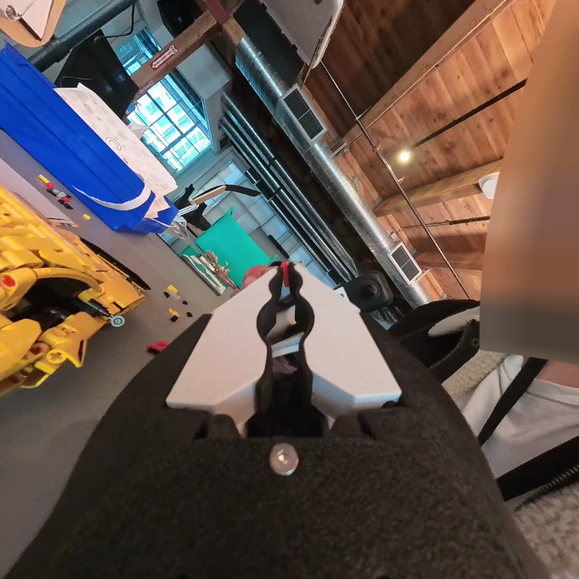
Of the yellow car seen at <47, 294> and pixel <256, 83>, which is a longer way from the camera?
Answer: Pixel <256, 83>
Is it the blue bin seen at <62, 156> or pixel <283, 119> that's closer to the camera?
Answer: The blue bin seen at <62, 156>
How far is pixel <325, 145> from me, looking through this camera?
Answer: 3.49 metres
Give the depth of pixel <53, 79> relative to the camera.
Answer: 2.94 metres
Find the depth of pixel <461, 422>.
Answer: 0.06 metres
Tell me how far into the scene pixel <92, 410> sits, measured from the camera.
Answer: 0.16 metres
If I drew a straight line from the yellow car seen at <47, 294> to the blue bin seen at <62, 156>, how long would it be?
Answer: 0.41 metres
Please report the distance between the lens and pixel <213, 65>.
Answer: 4.71 metres
